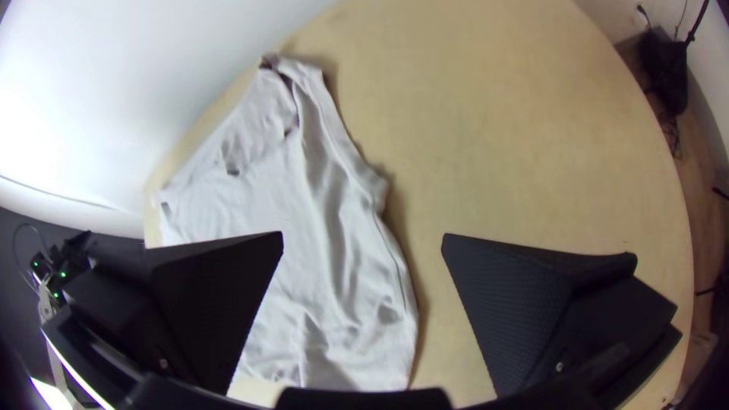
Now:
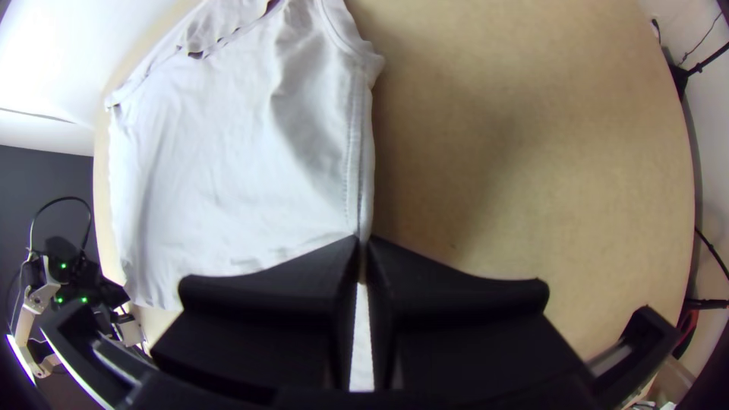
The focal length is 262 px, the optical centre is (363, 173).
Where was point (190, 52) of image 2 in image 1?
[229, 170]
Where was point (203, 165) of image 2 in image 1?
hidden
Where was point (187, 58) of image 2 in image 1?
[226, 174]
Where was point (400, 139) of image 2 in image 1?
[403, 242]
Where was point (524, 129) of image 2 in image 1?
[497, 217]
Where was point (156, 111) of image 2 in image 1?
[206, 217]
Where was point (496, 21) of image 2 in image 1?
[467, 124]
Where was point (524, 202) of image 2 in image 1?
hidden
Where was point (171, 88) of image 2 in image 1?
[217, 199]
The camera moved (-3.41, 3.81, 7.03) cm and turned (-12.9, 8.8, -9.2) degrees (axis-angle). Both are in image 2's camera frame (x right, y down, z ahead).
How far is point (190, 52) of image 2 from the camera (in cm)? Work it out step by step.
Match in image 1: (229, 170)
Lens distortion: too large to triangulate
Estimated depth ≈ 27.3 cm
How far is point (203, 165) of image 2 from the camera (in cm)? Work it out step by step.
Match in image 1: hidden, so can't triangulate
Estimated depth ≈ 25.8 cm
